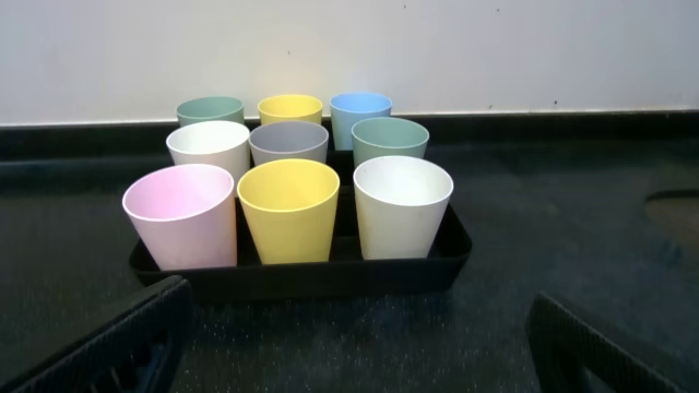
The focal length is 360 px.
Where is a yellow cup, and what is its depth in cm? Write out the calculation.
Position in the image: (287, 187)
Endpoints: (288, 159), (288, 262)
Apparent size = 262 - 159 = 103 px
True size ≈ 8.4 cm
Depth = focal length × true size / apparent size = 360 × 8.4 / 103 = 29.4 cm
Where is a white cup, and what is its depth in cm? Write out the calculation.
Position in the image: (404, 186)
Endpoints: (402, 157), (405, 258)
Apparent size = √((405 - 402)² + (258 - 157)²) = 101 px
True size ≈ 8.3 cm
Depth = focal length × true size / apparent size = 360 × 8.3 / 101 = 29.6 cm
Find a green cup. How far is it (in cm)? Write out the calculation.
Position in the image: (384, 135)
Endpoints: (352, 143), (428, 133)
Apparent size = √((428 - 352)² + (143 - 133)²) = 77 px
True size ≈ 7.5 cm
Depth = focal length × true size / apparent size = 360 × 7.5 / 77 = 35.1 cm
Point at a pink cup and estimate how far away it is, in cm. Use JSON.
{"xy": [178, 201], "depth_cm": 28.1}
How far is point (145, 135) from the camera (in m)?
0.472
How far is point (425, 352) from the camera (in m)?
0.245
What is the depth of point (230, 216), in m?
0.265
